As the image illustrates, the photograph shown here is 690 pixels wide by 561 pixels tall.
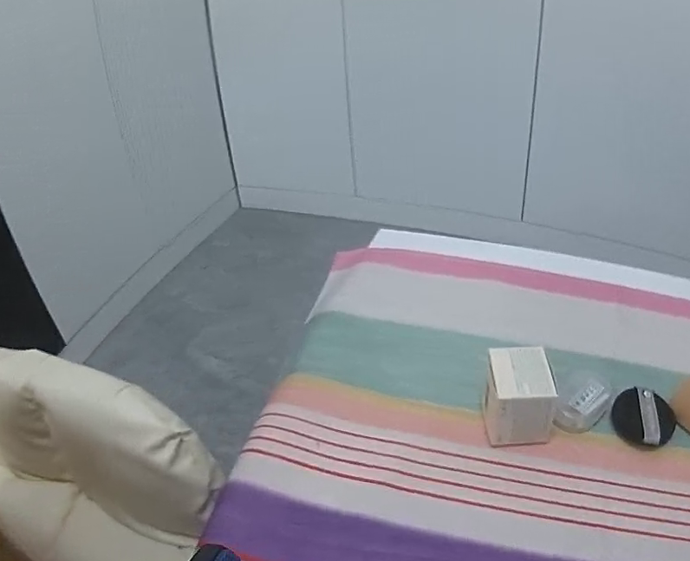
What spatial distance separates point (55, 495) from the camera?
0.427 m

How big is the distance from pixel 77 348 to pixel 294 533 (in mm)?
1102

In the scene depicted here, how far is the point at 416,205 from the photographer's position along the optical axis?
1438 mm

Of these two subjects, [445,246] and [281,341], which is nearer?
[445,246]

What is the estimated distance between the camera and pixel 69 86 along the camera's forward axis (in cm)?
104.8

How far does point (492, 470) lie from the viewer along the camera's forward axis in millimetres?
343

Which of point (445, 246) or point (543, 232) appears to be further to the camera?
point (543, 232)

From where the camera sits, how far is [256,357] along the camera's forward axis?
1153 millimetres

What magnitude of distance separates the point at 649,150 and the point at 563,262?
73.6 centimetres

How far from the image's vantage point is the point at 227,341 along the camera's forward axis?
1.210 m

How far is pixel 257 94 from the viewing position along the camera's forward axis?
1461 mm

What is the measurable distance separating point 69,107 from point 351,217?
0.855 metres

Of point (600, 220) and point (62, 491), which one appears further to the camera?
point (600, 220)

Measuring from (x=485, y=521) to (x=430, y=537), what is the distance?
0.039 meters

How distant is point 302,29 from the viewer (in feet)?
4.216

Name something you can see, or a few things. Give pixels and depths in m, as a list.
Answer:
- cream padded chair [35,437]: 0.405 m
- striped cloth [556,557]: 0.282 m

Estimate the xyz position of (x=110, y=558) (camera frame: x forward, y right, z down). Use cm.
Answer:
(37.5, -21.1, 21.4)

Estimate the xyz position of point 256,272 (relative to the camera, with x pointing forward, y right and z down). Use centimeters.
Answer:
(141.5, -23.7, -2.6)
